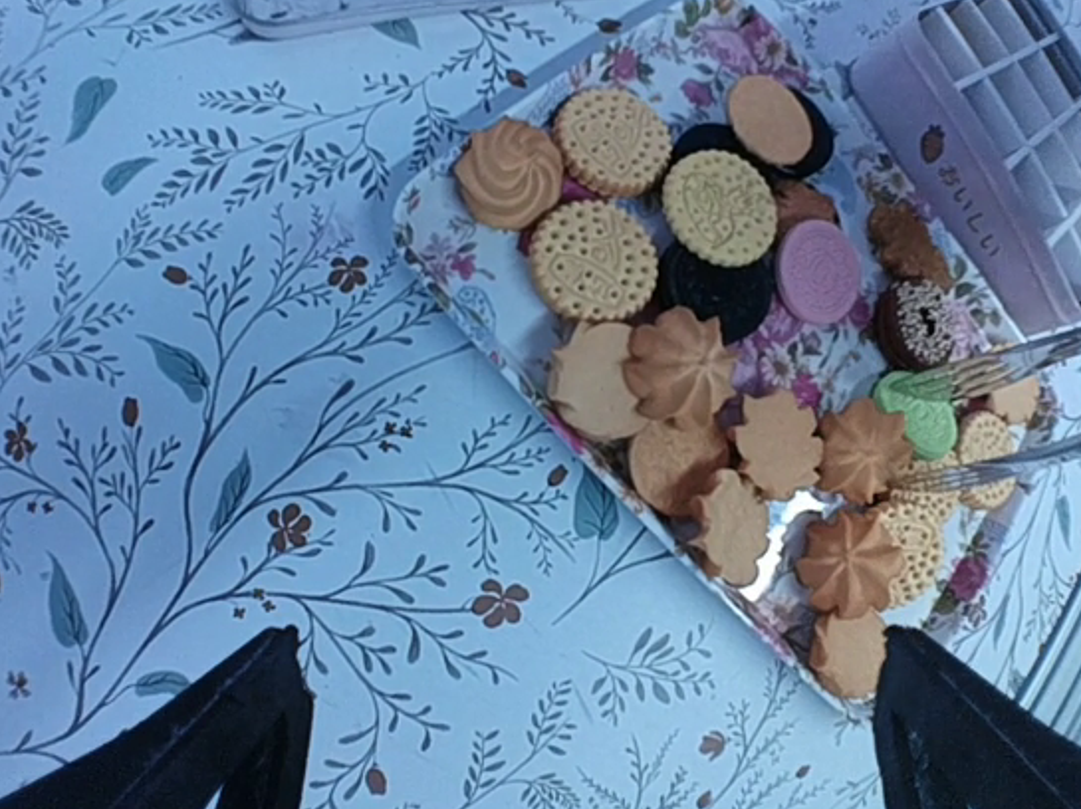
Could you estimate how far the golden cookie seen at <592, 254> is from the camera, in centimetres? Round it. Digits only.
24
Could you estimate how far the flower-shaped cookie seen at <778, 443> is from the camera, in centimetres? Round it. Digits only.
24
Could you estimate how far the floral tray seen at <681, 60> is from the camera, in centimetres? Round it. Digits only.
29
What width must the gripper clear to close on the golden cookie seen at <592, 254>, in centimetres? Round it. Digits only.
5
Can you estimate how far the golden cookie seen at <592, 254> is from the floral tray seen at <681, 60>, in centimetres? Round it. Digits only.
12
